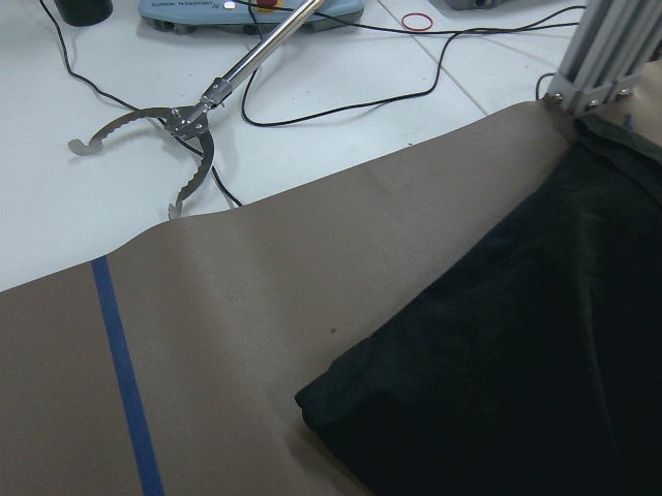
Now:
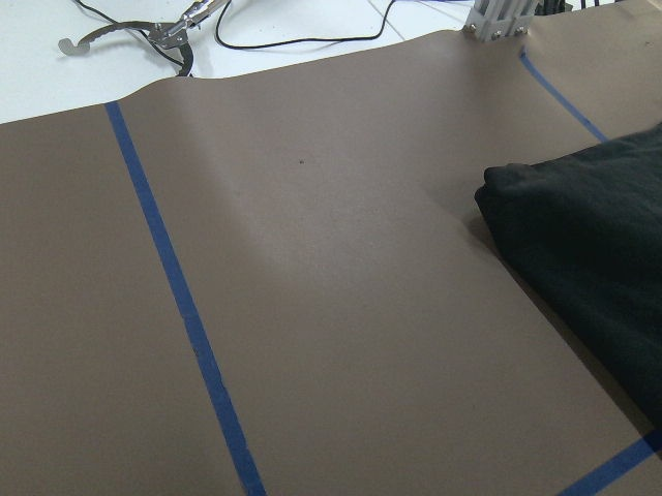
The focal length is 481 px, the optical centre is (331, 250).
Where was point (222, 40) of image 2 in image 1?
[249, 117]
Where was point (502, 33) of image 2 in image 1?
[598, 102]
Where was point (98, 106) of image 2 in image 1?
[85, 265]
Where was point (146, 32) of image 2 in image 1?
[163, 120]
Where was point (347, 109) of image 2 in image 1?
[393, 240]
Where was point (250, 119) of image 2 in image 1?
[268, 269]
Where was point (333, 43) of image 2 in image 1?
[378, 106]
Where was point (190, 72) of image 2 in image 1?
[212, 166]
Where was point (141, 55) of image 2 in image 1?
[159, 146]
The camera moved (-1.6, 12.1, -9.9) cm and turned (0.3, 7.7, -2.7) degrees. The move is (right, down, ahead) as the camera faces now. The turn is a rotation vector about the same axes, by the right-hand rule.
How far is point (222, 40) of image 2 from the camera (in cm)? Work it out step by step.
In image 1: (249, 117)
Lens distortion: small
Corrected for the turn = (249, 117) rotated by (-0.3, -7.7, 2.7) degrees = (187, 110)
Disparity in y = 110 − 40 = 70 px
Pixels from centre = 110 − 250 = -140 px
Depth = (focal length × move down − pixels from centre × move ahead) / disparity = (481 × 12.1 − (-140) × (-9.9)) / 70 = (5820.1 − 1386) / 70 = 4434.1 / 70 = 63.3 cm
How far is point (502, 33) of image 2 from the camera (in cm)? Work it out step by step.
In image 1: (598, 102)
Lens distortion: small
Corrected for the turn = (598, 102) rotated by (-0.3, -7.7, 2.7) degrees = (525, 124)
Disparity in y = 124 − 33 = 91 px
Pixels from centre = 124 − 250 = -126 px
Depth = (focal length × move down − pixels from centre × move ahead) / disparity = (481 × 12.1 − (-126) × (-9.9)) / 91 = (5820.1 − 1247.4) / 91 = 4572.7 / 91 = 50.2 cm
